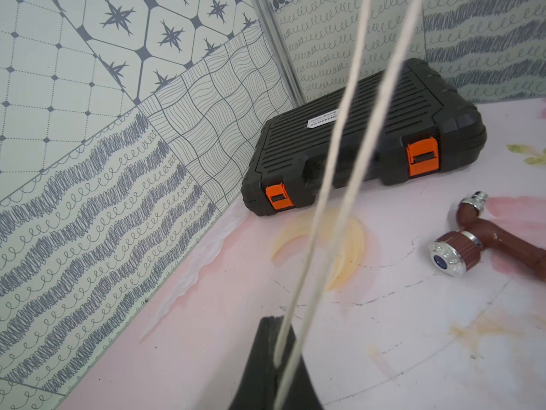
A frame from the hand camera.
Would you say the point at (138,189) is behind the point at (6,123), depth-wise, from the camera's view? Reply YES or NO.
Answer:
YES
How much distance separates the camera from the point at (137,318)?
Answer:
~43.9 cm
Distance from camera to the point at (26,22): does it exceed 70 cm? Reply YES or NO.
Answer:
NO
From the camera, how far is the point at (259,179)?
Answer:
~41.0 cm
